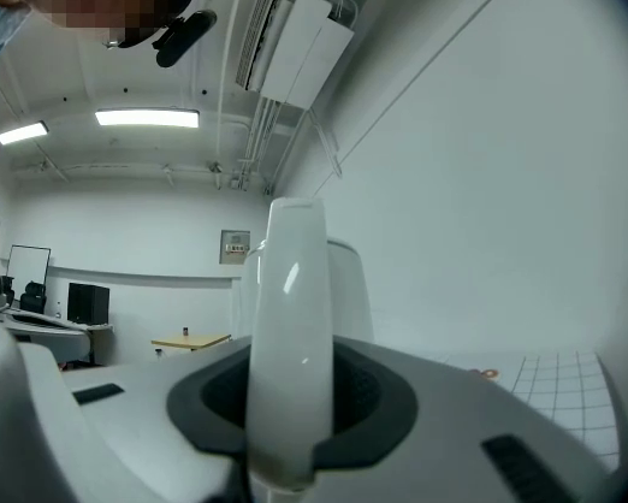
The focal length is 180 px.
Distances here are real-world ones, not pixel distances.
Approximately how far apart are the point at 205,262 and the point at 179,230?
62.6 centimetres

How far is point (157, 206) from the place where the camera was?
211.6 cm

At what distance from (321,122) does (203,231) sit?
2.143 meters

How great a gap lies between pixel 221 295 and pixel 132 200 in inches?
80.69

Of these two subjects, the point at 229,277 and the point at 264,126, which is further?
the point at 229,277

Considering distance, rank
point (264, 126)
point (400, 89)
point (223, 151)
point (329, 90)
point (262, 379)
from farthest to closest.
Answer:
1. point (223, 151)
2. point (264, 126)
3. point (329, 90)
4. point (400, 89)
5. point (262, 379)

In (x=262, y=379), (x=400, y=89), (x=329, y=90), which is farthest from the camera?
(x=329, y=90)

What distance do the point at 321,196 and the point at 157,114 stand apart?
1809mm

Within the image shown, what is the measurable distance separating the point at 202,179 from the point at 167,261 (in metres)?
1.395

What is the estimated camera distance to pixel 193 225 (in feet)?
7.632

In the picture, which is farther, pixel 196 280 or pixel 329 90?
pixel 196 280

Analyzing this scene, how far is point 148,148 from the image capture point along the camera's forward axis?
180.5 centimetres

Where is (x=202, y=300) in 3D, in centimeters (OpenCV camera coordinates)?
(-153.8, 69.4, 222.6)

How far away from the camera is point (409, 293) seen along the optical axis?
0.868 m

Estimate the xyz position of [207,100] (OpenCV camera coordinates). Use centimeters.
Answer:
(-120.9, -178.0, 153.4)

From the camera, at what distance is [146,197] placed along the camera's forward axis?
204.9 cm

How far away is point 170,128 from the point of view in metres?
1.664

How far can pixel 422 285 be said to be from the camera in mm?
805

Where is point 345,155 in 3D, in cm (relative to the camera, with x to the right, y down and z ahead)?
(25.9, -74.3, 131.8)

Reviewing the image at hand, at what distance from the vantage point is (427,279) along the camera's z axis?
0.786 meters

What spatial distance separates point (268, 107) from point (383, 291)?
6.745ft

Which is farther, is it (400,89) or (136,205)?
(136,205)

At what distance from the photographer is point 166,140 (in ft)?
5.914
